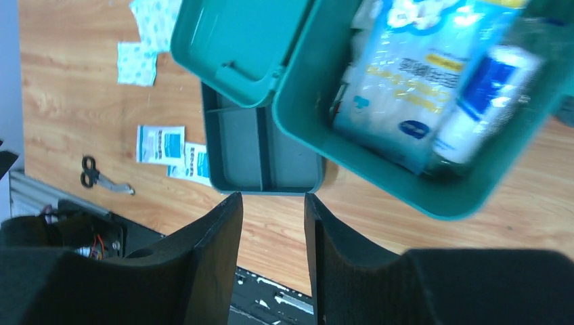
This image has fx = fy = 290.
the blue label @ <413, 128> side relative to gripper (left/right) = right
the gauze sachet @ <431, 34> left or right of hand = right
the gauze sachet @ <431, 34> depth along approach from the fingertips (mm) = 121
